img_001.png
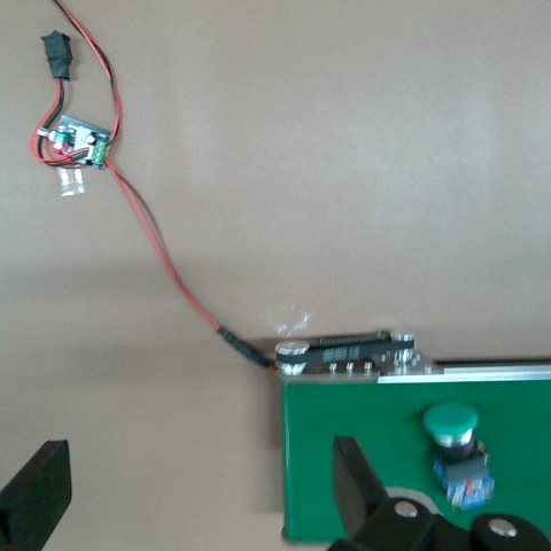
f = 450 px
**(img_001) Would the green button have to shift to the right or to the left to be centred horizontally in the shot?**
left

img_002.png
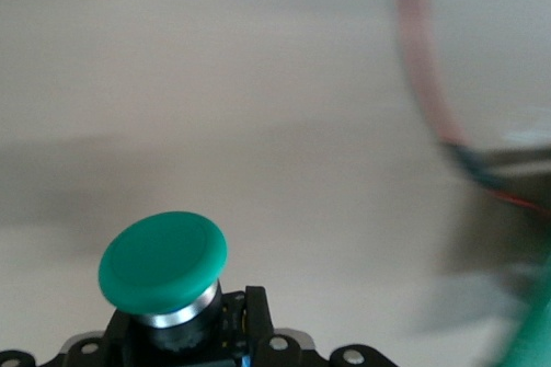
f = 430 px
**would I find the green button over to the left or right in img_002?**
left

